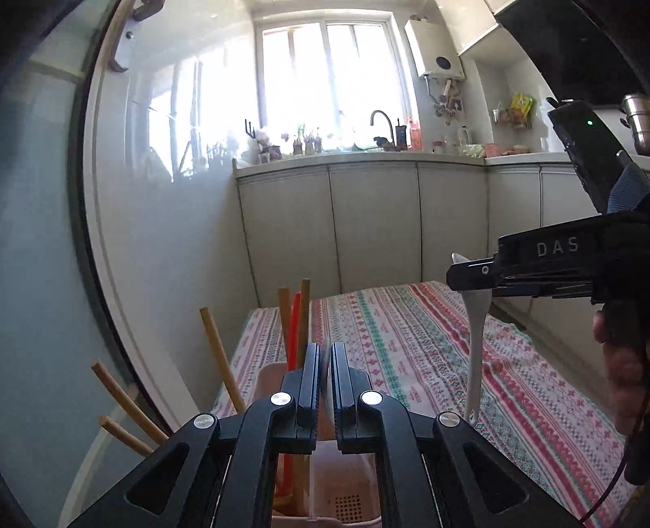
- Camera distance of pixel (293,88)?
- ~53.8 inches
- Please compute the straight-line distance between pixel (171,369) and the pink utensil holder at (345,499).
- ~10.6 inches
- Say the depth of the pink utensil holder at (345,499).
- ~7.4 inches
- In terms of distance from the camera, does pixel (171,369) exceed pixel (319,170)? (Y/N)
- N
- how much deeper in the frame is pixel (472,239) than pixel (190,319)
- ~21.4 inches
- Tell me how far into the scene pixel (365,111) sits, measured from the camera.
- ~56.3 inches
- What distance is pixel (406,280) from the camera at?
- ~45.7 inches
